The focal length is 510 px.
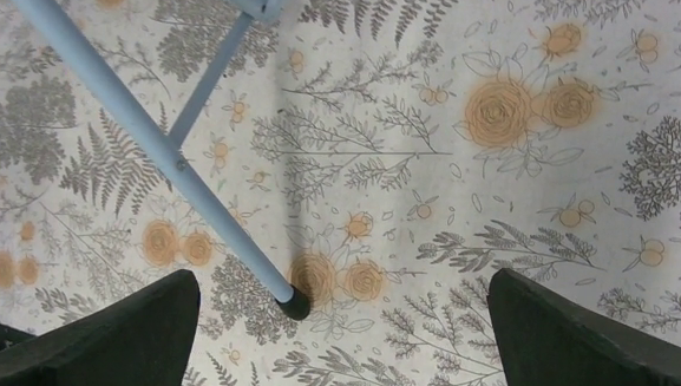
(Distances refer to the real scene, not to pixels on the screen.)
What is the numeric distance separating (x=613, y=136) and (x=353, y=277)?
0.610 ft

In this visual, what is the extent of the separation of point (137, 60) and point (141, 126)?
0.244m

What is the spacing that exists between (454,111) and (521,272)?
11.0cm

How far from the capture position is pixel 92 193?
46.9cm

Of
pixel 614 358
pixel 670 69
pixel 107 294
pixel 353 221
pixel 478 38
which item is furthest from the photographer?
pixel 107 294

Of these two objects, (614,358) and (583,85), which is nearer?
(614,358)

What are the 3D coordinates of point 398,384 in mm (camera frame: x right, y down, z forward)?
(39, 130, 339)

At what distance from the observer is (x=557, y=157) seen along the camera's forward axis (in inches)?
12.02

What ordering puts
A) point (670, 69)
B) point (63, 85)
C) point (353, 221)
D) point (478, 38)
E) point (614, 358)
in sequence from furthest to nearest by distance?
point (63, 85) > point (353, 221) > point (478, 38) > point (670, 69) > point (614, 358)

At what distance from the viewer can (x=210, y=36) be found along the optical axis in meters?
0.420

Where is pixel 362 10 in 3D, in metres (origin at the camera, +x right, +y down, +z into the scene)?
(0.016, -0.128, 0.364)

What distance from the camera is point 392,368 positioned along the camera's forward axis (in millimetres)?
341

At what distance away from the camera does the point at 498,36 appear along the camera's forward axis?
1.062 feet

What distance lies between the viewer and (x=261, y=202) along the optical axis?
39.2 cm

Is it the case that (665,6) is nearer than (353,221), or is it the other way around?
(665,6)

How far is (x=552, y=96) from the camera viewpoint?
0.308 m

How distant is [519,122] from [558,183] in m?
0.044

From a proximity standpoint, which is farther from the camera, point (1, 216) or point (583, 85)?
point (1, 216)

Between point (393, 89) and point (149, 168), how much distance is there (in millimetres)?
225

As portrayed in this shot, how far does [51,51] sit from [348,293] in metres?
0.383

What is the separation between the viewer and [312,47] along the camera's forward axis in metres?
0.380

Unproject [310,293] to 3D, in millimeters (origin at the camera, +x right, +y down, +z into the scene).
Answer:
(-21, 73, 370)

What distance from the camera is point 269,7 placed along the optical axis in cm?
33.9
